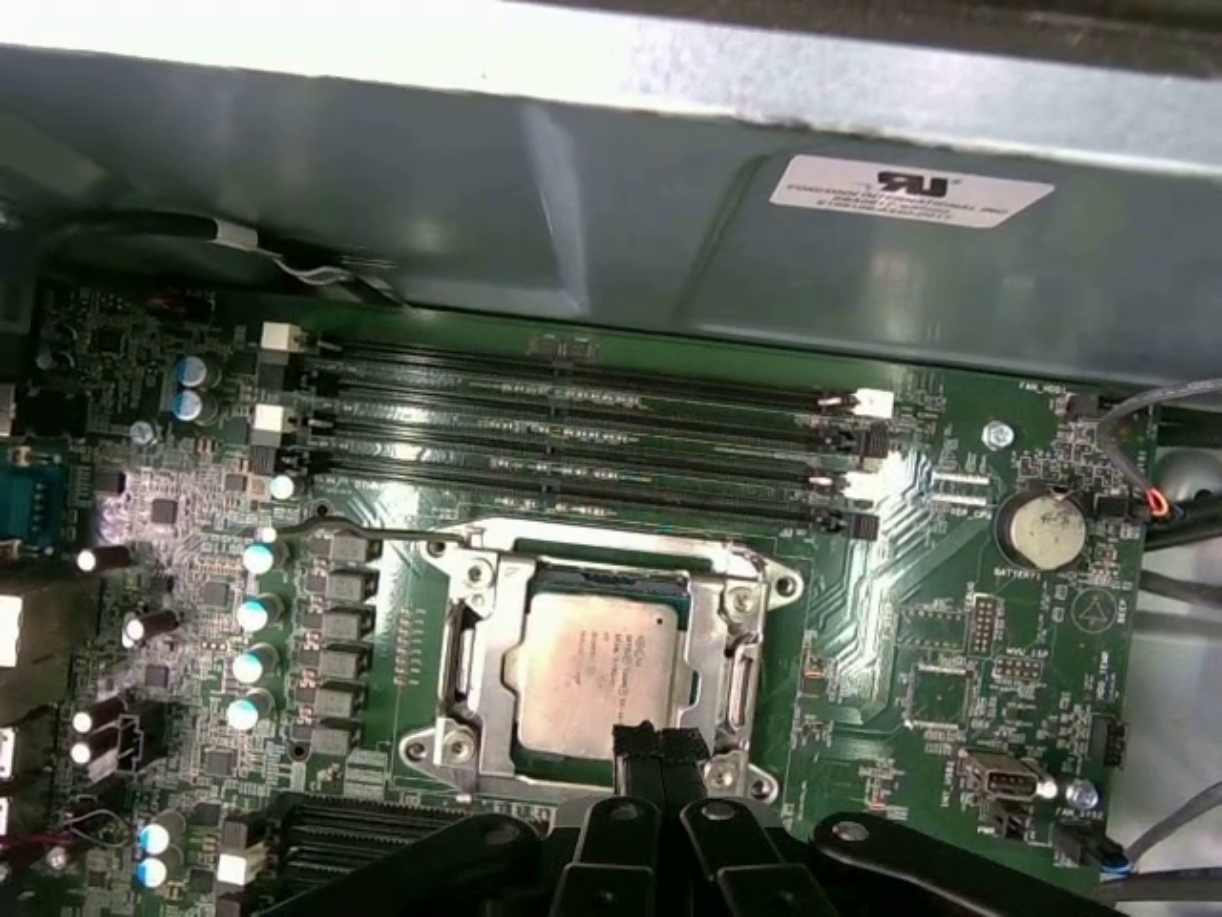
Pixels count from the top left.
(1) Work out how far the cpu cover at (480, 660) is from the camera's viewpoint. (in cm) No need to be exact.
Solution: 20 cm.
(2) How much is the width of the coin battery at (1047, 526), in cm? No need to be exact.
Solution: 2 cm.
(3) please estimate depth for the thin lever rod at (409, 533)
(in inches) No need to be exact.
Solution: 7 in.
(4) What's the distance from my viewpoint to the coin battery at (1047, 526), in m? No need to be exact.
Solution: 0.20 m.
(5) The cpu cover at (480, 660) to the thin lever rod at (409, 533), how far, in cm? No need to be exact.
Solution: 4 cm.
